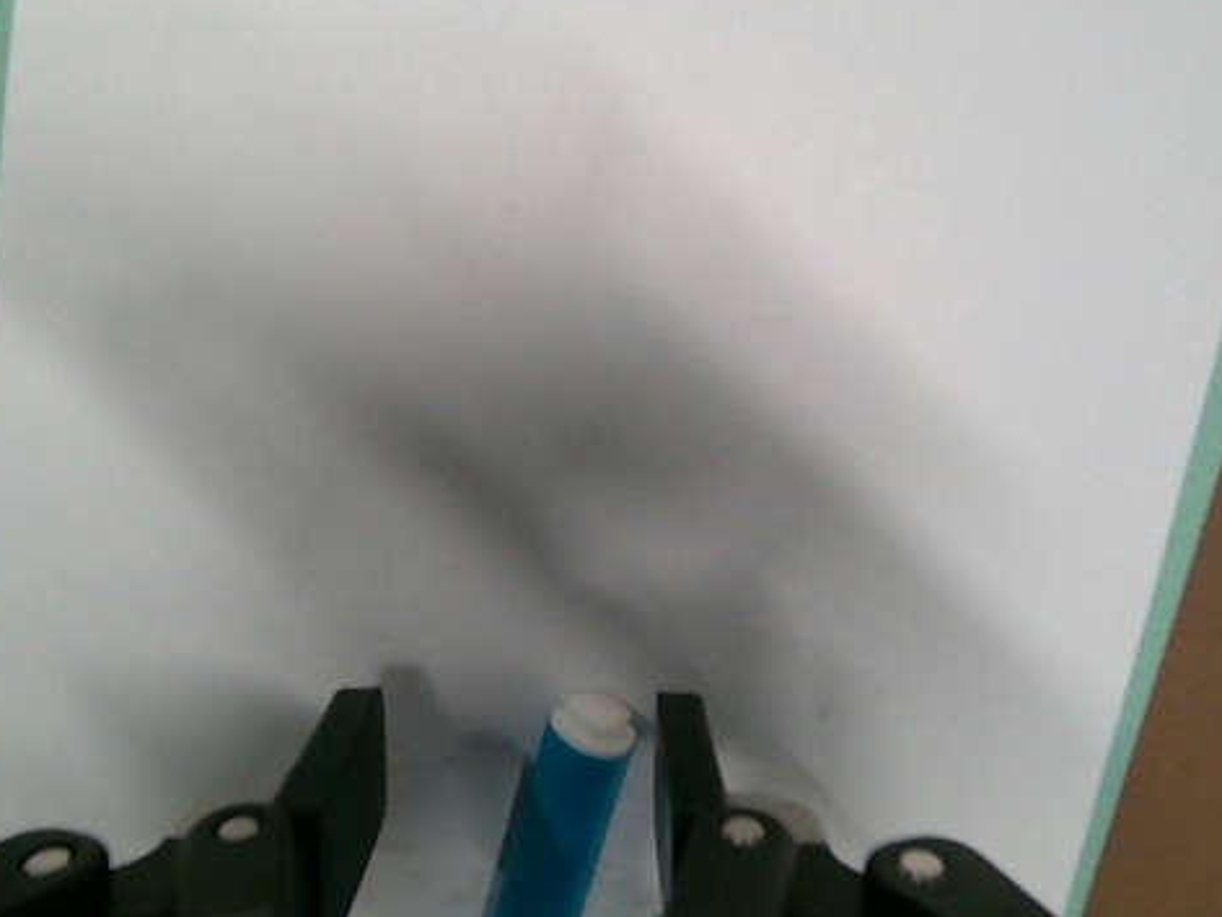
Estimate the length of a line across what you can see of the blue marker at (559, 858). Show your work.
Physical size ≈ 1.7 cm
Edge pixels: (506, 841), (597, 870)
Size in the image = √((597 − 506)² + (870 − 841)²) = 96 px
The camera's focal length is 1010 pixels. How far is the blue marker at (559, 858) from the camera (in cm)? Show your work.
Depth = focal length × physical size ÷ size in the image = 1010 × 1.7 ÷ 96 = 17.9 cm
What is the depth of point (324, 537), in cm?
17.8
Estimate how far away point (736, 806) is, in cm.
12.2
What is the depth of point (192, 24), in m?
0.167
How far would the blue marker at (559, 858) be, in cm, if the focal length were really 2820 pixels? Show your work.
Depth = focal length × physical size ÷ size in the image = 2820 × 1.7 ÷ 96 = 49.9 cm
